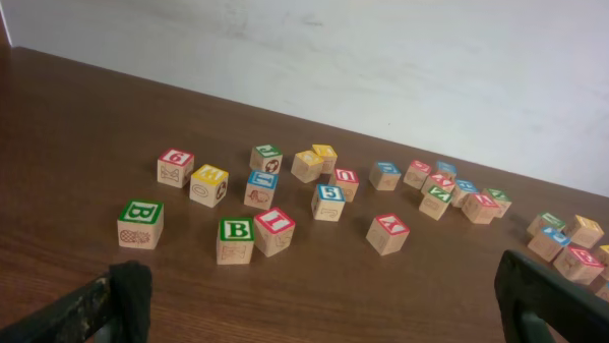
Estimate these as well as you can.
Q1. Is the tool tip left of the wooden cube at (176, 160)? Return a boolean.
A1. false

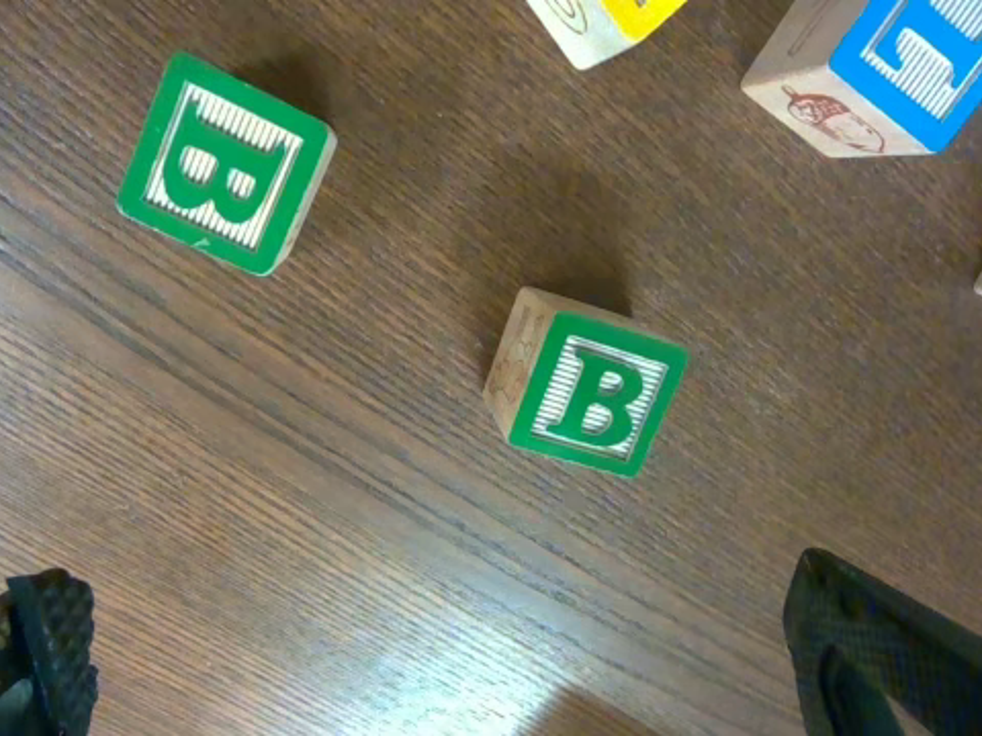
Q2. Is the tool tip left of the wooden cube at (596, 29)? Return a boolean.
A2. true

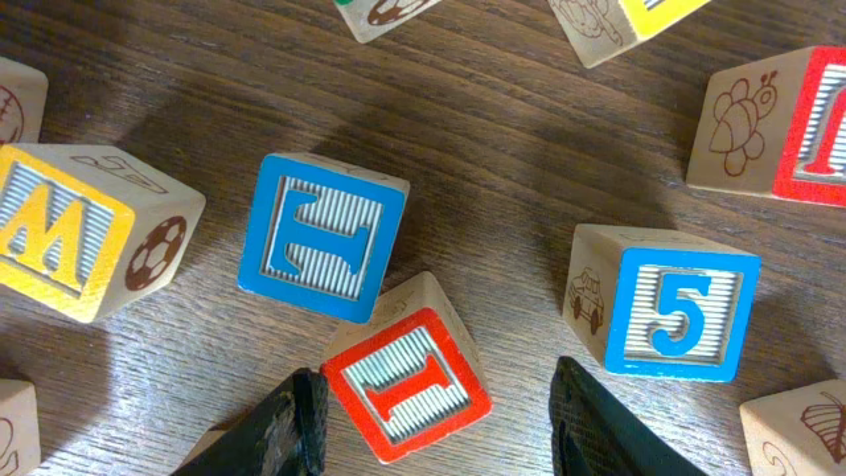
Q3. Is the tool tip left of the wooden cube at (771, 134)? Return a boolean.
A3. true

